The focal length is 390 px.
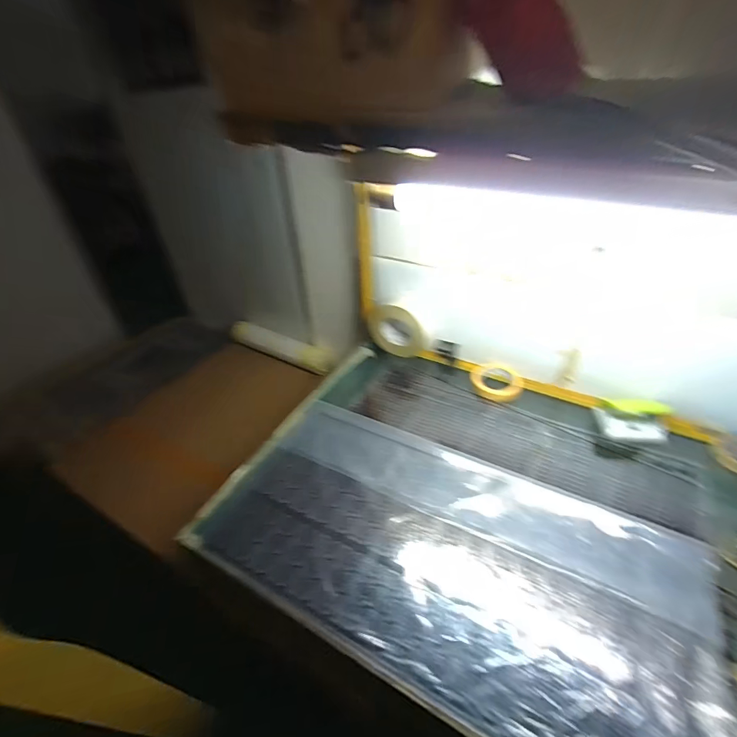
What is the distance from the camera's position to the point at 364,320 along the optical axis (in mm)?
989

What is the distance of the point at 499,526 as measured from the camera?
0.615 m

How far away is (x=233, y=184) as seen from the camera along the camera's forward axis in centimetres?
130.1

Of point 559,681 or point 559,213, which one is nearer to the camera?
point 559,681

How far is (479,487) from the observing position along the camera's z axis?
2.202ft

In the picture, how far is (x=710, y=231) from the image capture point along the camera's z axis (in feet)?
2.561

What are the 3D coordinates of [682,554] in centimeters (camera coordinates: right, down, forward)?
(45.9, 27.2, 56.5)

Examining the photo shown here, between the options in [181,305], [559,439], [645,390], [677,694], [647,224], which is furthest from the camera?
[181,305]

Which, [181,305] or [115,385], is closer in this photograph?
[115,385]

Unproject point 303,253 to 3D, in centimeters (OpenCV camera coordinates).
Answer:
(-19.1, -34.0, 113.7)

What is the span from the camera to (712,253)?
0.788 meters

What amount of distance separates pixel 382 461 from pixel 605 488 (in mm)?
392

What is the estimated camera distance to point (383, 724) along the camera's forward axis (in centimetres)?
51.9

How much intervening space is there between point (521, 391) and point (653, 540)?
1.181 feet

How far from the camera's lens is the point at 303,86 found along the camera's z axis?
0.426 m

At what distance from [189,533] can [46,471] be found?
727 mm

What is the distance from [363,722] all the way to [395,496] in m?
0.297

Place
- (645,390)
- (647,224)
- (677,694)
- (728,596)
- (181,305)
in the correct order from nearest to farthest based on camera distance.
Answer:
(677,694)
(728,596)
(647,224)
(645,390)
(181,305)

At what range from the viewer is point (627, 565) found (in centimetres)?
55.9

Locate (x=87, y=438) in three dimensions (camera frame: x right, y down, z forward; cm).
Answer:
(-81.3, 20.2, 111.9)

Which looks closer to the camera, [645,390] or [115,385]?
[645,390]

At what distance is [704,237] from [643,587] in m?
0.700

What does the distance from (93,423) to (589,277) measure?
148.4cm
